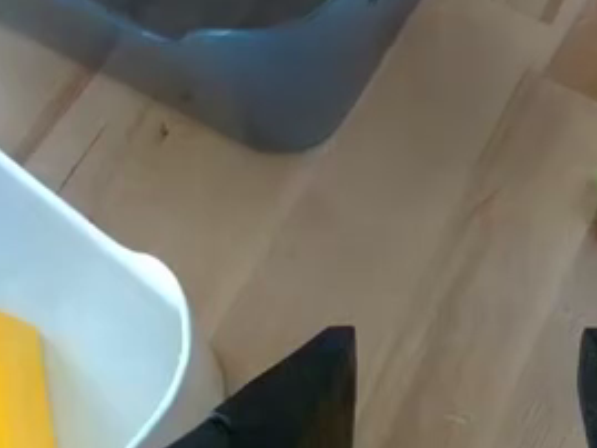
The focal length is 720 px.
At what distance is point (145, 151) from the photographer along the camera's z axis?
0.260 meters

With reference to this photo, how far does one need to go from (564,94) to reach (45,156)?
18.4cm

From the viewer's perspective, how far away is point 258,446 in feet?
0.228

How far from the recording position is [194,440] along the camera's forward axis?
72 millimetres

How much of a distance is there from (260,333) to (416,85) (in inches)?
4.10

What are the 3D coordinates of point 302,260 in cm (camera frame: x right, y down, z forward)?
(0.2, 1.2, 23.9)

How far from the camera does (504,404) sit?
0.705ft

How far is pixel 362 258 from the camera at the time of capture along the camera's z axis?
23.7cm

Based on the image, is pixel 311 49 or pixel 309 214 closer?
pixel 311 49

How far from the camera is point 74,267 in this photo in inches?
9.64

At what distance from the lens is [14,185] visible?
25.6 cm

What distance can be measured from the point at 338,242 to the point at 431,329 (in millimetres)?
42

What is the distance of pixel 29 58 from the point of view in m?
0.278

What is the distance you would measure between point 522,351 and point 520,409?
0.018 meters

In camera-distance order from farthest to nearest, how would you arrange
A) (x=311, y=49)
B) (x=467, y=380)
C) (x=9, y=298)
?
(x=9, y=298) → (x=467, y=380) → (x=311, y=49)

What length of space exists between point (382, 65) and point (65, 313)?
13.7 centimetres

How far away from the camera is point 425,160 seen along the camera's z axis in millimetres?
247

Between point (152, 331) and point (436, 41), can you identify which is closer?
point (152, 331)

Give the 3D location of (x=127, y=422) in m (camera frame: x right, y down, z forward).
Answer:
(-0.050, 0.060, 0.225)

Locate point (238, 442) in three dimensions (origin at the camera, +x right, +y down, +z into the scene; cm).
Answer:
(-0.6, 2.1, 7.1)

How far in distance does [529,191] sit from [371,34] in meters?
0.075

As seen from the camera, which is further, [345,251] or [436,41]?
[436,41]

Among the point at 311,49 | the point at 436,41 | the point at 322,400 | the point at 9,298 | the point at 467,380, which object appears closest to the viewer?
the point at 322,400
